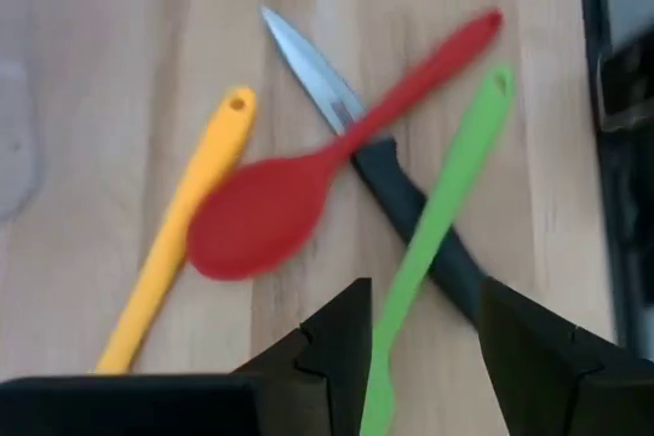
> Self-check: in my camera frame, up or down to aim at the yellow utensil?
Up.
> Before grasping the red spoon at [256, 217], what lateral and vertical alignment move is needed? A rough figure will do.
Left: 6 cm, up: 0 cm.
> Project the fingertip-to-yellow utensil vector onto the approach axis: how long is it? A rough figure will do.
8 cm.
> gripper to the black-handled steel knife: go left or go right?
Right.
